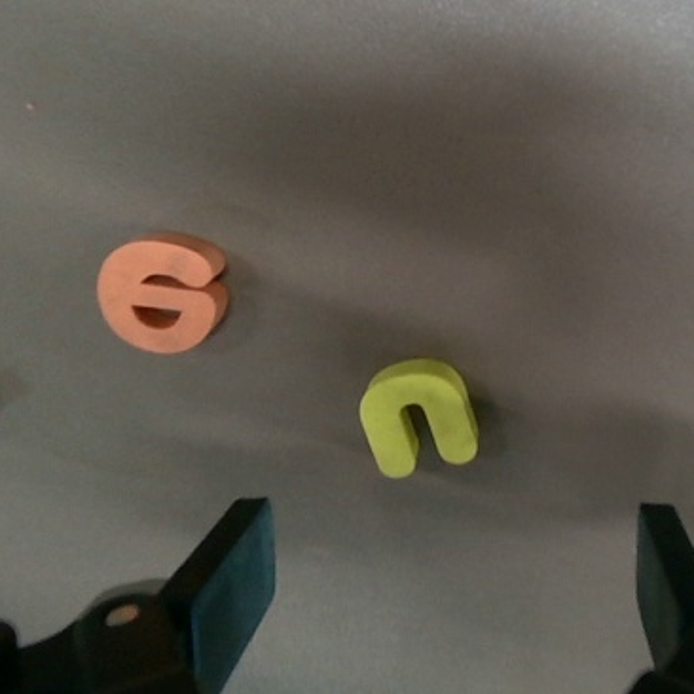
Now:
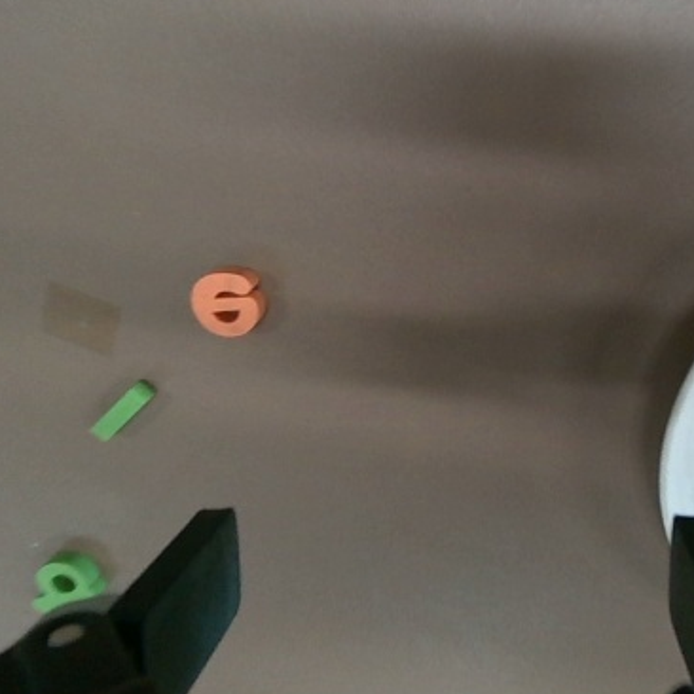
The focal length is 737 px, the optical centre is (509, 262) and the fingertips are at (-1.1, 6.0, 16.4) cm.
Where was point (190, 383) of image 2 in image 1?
[56, 413]
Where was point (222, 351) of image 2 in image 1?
[131, 372]
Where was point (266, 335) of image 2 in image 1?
[214, 358]
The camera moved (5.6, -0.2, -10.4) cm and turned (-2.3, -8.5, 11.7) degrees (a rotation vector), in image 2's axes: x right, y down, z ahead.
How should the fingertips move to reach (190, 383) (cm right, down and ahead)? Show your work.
Match in image 1: (56, 413)
Lens distortion: small
Corrected for the turn = (56, 413) rotated by (2.3, 8.5, -11.7) degrees = (230, 444)
Shift in y = 444 - 383 = 61 px
Pixels from centre = 444 - 262 = 182 px
Depth = (focal length · move down - pixels from centre · move ahead) / shift = (737 · (-0.2) - 182 · (-10.4)) / 61 = (-147.4 - (-1892.8)) / 61 = 1745.4 / 61 = 28.6 cm
Right of the camera = (x - centre x) · depth / focal length = (190 - 509) · 28.6 / 737 = -12.4 cm
Down from the camera = (y - centre y) · depth / focal length = (383 - 262) · 28.6 / 737 = 4.7 cm
Offset = (right, down, depth) - fingertips = (-12.4, 4.7, 28.6) - (-1.1, 6.0, 16.4) = (-11.3, -1.3, 12.2) cm
If I closed now, would that point be between the fingertips? no
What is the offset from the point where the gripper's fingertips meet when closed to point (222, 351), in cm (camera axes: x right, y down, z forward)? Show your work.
Match in image 1: (131, 372)
Lens distortion: small
Corrected for the turn = (131, 372) rotated by (2.3, 8.5, -11.7) degrees = (286, 395)
Shift in x = 286 - 222 = 64 px
Pixels from centre = 286 - 509 = -223 px
Depth = (focal length · move right - pixels from centre · move ahead) / shift = (737 · 5.6 - (-223) · (-10.4)) / 64 = (4127.2 - 2319.2) / 64 = 1808 / 64 = 28.2 cm
Right of the camera = (x - centre x) · depth / focal length = (222 - 509) · 28.2 / 737 = -11.0 cm
Down from the camera = (y - centre y) · depth / focal length = (351 - 262) · 28.2 / 737 = 3.4 cm
Offset = (right, down, depth) - fingertips = (-11.0, 3.4, 28.2) - (-1.1, 6.0, 16.4) = (-9.9, -2.6, 11.8) cm
If I closed now, would that point be between the fingertips? no
